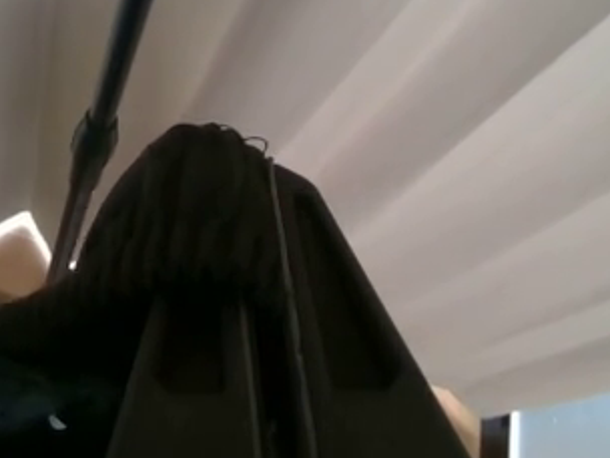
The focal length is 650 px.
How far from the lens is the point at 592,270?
0.943m

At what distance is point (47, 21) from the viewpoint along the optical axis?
75.8 centimetres

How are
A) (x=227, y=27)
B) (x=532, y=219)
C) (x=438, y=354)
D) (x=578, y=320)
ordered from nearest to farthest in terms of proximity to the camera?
(x=227, y=27) < (x=532, y=219) < (x=578, y=320) < (x=438, y=354)

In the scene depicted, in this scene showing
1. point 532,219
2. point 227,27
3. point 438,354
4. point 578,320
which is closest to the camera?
point 227,27

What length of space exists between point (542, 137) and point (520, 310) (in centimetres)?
45.3

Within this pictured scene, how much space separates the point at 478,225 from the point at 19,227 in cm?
84.5

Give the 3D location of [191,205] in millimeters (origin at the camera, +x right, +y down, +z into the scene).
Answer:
(-18, -4, 99)

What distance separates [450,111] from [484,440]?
1.020 metres

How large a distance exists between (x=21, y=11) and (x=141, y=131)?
0.224m

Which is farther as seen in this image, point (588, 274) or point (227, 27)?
point (588, 274)

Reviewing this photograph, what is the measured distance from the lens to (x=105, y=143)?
47.0cm

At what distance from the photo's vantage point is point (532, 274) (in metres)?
0.983

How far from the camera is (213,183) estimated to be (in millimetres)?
101

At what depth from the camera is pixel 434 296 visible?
3.648 ft

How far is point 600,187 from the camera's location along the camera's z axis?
0.774 metres

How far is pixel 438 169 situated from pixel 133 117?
38.6cm

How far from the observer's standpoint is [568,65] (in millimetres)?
616

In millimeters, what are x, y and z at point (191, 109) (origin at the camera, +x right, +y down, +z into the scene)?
(-155, -162, 866)

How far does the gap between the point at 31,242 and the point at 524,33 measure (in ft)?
3.209

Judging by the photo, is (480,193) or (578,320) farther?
(578,320)

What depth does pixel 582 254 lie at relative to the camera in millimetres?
911

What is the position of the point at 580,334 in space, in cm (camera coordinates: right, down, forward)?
(44.0, 17.0, 114.0)

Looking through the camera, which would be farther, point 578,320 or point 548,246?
point 578,320
